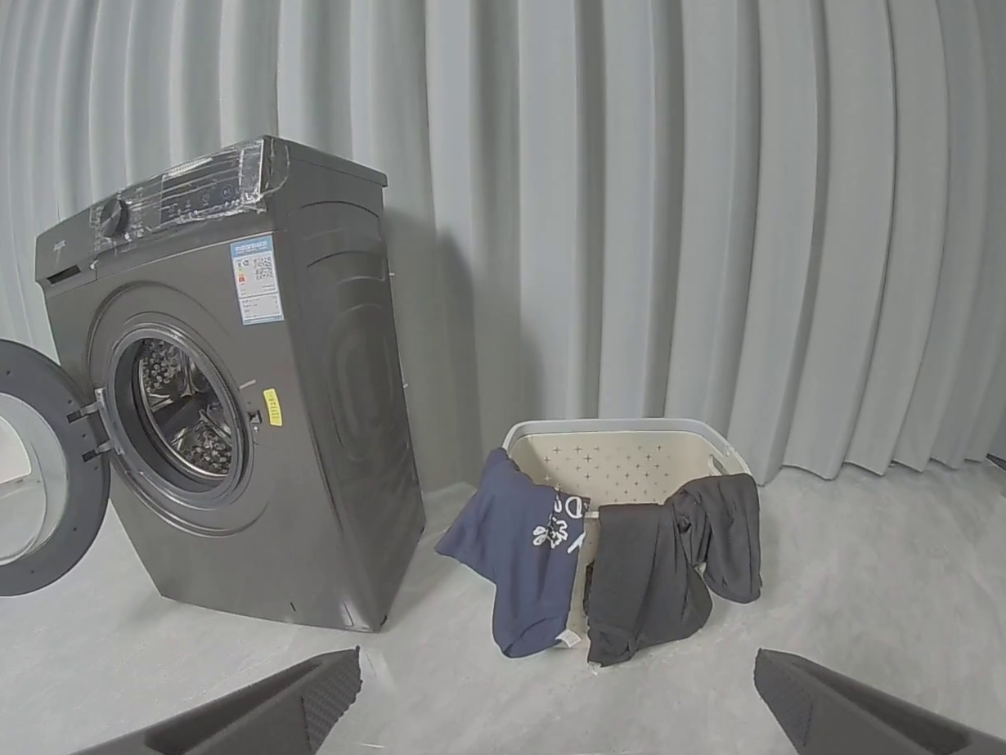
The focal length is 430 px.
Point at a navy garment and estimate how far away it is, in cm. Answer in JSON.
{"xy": [521, 531], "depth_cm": 56.6}
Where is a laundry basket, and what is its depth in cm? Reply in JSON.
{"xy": [603, 461], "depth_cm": 83.3}
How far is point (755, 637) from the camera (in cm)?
72.9
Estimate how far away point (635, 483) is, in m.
0.852
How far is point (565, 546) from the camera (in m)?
0.567
